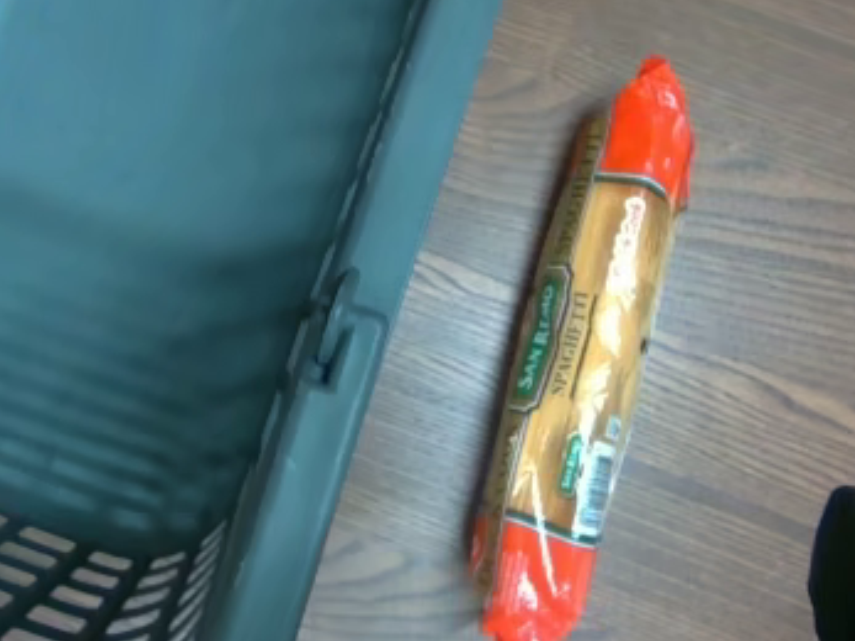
Euclidean distance to the barcode at pixel (602,459) from fingertips - 12.7 inches
claw tip to the basket at pixel (33,57) distance - 16.5 inches
